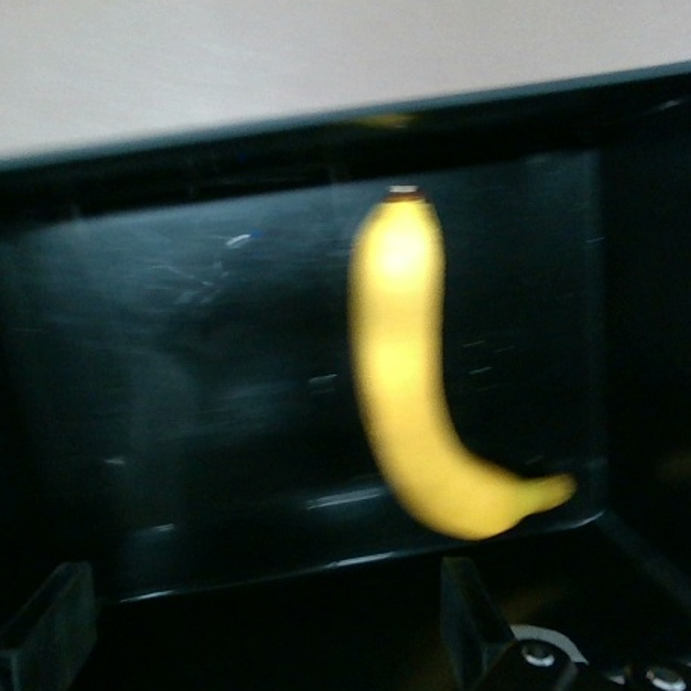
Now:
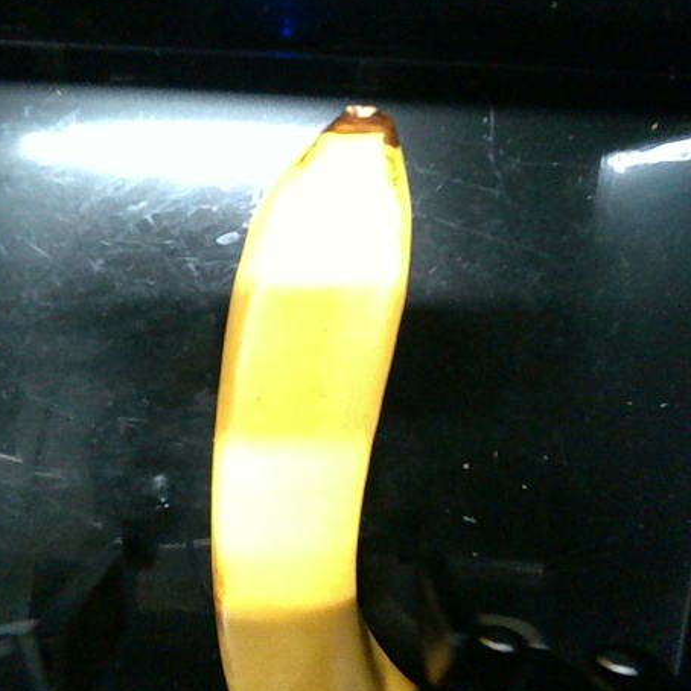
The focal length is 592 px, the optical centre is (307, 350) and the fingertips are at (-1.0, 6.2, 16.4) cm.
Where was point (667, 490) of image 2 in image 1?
[574, 339]
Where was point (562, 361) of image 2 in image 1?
[511, 283]
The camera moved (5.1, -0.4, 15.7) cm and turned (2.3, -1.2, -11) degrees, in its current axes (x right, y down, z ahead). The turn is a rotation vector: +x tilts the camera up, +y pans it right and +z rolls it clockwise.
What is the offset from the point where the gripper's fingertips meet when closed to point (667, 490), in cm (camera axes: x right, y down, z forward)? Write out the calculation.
Same point in image 1: (574, 339)
Lens distortion: small
Without the rotation = (574, 339) rotated by (-2.3, 1.2, 11) degrees = (584, 416)
Shift in x = 584 - 667 = -83 px
Pixels from centre = 584 - 307 = 277 px
Depth = (focal length × move right - pixels from centre × move ahead) / shift = (592 × 5.1 - 277 × 15.7) / (-83) = (3019.2 - 4348.9) / (-83) = -1329.7 / (-83) = 16.0 cm
Right of the camera = (x - centre x) × depth / focal length = (667 - 307) × 16.0 / 592 = 9.7 cm
Down from the camera = (y - centre y) × depth / focal length = (490 - 350) × 16.0 / 592 = 3.8 cm
Offset = (right, down, depth) - fingertips = (9.7, 3.8, 16.0) - (-1.0, 6.2, 16.4) = (10.7, -2.4, -0.4) cm
If I closed now, would that point be between the fingertips? no
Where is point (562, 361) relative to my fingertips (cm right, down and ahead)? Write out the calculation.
Same point in image 1: (511, 283)
Lens distortion: small
Without the rotation = (511, 283) rotated by (-2.3, 1.2, 11) degrees = (531, 348)
Shift in x = 531 - 562 = -31 px
Pixels from centre = 531 - 307 = 224 px
Depth = (focal length × move right - pixels from centre × move ahead) / shift = (592 × 5.1 - 224 × 15.7) / (-31) = (3019.2 - 3516.8) / (-31) = -497.6 / (-31) = 16.1 cm
Right of the camera = (x - centre x) × depth / focal length = (562 - 307) × 16.1 / 592 = 6.9 cm
Down from the camera = (y - centre y) × depth / focal length = (361 - 350) × 16.1 / 592 = 0.3 cm
Offset = (right, down, depth) - fingertips = (6.9, 0.3, 16.1) - (-1.0, 6.2, 16.4) = (7.9, -5.9, -0.3) cm
If I closed now, would that point be between the fingertips? no
